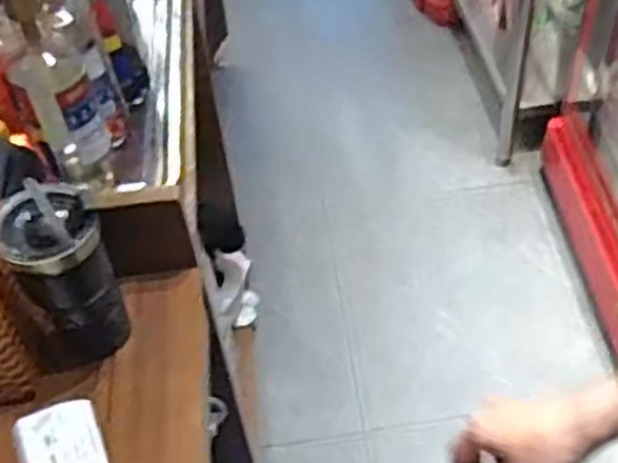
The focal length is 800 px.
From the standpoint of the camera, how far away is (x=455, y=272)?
6.042 ft

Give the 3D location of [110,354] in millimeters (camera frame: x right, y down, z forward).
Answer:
(-179, 111, 733)

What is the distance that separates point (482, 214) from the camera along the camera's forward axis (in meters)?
1.92

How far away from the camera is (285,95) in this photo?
7.048ft

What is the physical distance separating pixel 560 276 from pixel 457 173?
37.9 centimetres

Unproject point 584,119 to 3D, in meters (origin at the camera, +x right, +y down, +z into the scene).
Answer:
(0.640, -0.260, 1.828)

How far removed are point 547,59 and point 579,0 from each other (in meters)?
0.23

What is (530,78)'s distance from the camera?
6.261ft

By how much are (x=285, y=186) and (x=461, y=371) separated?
1.979 ft

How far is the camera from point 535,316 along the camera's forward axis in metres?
1.75

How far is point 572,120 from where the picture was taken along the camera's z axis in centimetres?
181.1

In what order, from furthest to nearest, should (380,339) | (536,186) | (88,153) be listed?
1. (536,186)
2. (380,339)
3. (88,153)

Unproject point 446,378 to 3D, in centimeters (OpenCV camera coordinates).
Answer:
(29.2, 31.0, 167.4)

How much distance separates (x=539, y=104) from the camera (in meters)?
1.90

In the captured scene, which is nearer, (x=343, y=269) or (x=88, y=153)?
(x=88, y=153)

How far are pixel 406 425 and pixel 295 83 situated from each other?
3.379 feet

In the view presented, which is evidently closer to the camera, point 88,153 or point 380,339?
point 88,153

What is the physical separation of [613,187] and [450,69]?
0.83m

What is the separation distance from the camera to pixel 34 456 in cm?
66.3

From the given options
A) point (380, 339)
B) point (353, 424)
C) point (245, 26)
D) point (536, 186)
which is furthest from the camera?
point (245, 26)

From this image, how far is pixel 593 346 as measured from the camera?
5.529 feet

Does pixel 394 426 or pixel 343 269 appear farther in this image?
pixel 343 269

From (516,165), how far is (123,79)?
1221 millimetres
